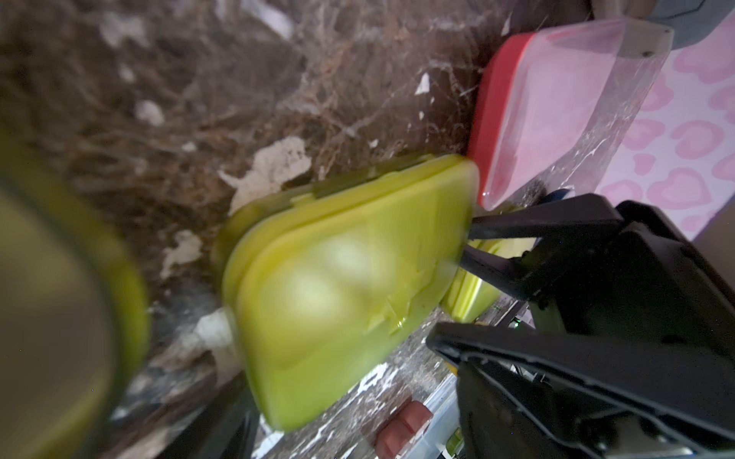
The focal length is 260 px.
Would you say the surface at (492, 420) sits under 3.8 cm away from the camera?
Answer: No.
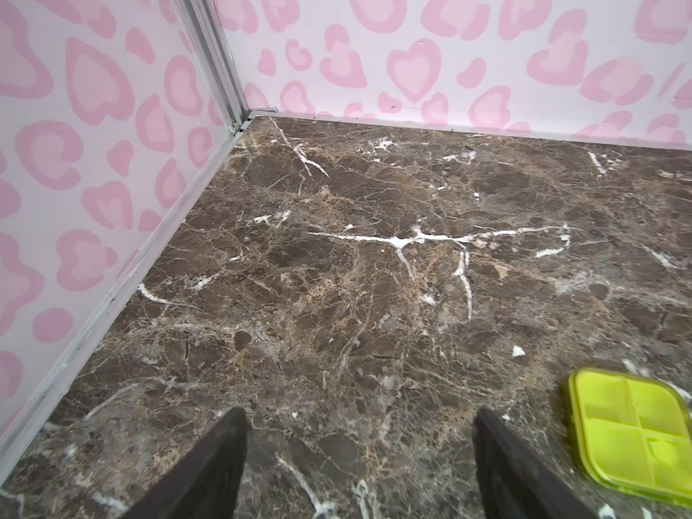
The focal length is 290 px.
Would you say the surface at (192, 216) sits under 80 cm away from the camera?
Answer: Yes.
